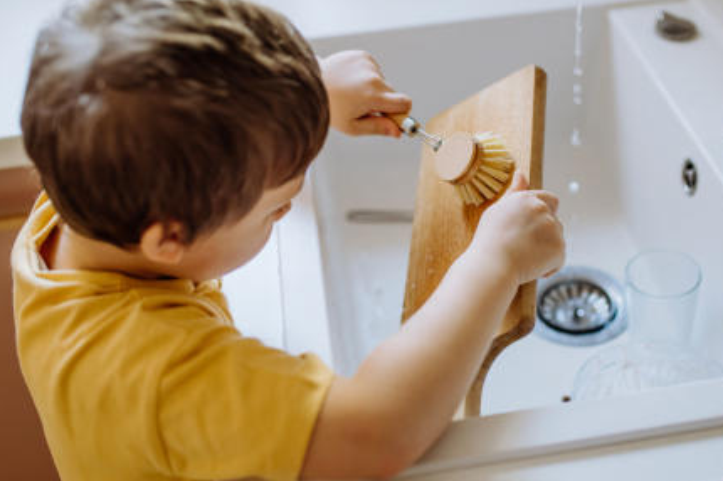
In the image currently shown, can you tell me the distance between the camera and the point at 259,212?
1.92 feet

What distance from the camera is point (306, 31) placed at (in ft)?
3.38

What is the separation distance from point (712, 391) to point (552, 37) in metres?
0.62

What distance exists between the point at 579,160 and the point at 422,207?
0.40 m

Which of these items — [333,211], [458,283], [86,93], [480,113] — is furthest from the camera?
[333,211]

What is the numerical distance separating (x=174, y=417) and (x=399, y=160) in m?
0.66

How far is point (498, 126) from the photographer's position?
755mm

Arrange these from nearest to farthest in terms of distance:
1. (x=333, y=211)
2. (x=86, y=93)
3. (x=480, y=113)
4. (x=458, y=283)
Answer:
(x=86, y=93) → (x=458, y=283) → (x=480, y=113) → (x=333, y=211)

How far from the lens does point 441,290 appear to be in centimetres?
62

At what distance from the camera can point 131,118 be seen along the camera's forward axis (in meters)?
0.48

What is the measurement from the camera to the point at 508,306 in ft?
2.08

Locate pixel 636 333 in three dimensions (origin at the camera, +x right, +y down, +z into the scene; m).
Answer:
(0.30, 0.10, 0.87)

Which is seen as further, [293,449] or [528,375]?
[528,375]

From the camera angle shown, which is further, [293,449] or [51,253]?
[51,253]

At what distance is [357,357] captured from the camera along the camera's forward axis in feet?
2.90

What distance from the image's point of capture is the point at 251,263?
74 cm

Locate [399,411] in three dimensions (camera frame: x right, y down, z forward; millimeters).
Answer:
(25, 111, 532)

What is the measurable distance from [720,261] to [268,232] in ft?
1.52

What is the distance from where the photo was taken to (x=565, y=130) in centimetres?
112

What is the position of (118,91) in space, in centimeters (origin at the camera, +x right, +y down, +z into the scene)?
(-14, -9, 48)

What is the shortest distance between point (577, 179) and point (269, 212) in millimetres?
600

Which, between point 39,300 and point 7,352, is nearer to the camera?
point 39,300

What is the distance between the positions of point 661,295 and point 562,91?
1.17 feet
